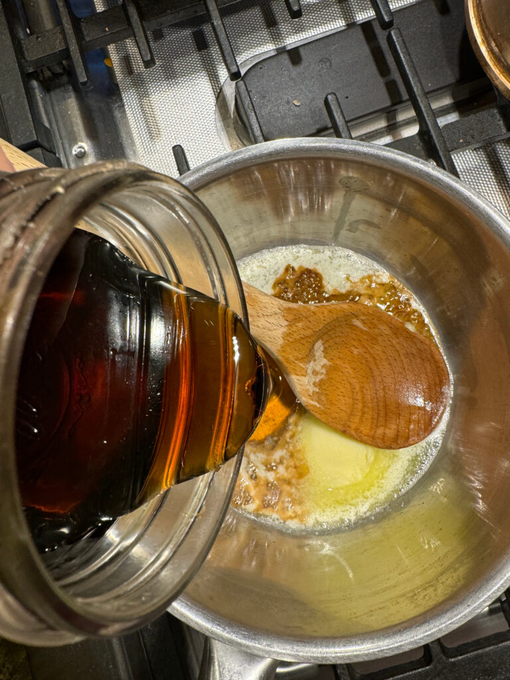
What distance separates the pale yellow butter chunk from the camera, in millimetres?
roughly 357 millimeters

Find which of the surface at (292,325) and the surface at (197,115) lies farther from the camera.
the surface at (197,115)

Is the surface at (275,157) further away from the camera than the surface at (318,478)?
nope

